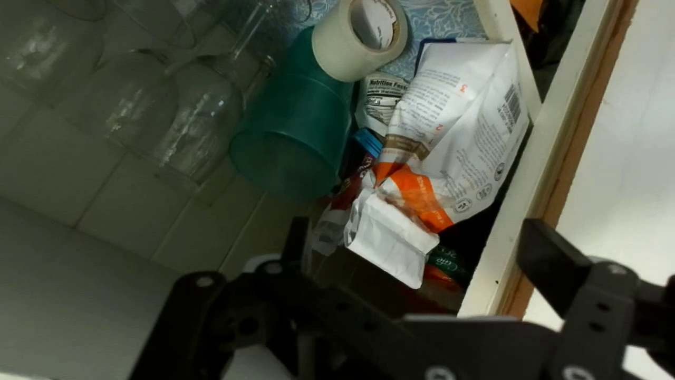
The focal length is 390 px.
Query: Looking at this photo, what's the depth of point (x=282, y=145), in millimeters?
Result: That's 278 mm.
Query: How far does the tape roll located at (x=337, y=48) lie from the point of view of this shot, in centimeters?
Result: Around 28.5 cm.
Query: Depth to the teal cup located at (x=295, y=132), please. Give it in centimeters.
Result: Roughly 26.8 cm.
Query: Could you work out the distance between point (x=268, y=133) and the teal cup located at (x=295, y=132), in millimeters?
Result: Roughly 19 mm in a straight line.
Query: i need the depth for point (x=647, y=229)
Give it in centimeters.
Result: Depth: 26.6 cm.
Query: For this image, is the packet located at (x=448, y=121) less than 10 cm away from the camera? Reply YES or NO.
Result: NO.
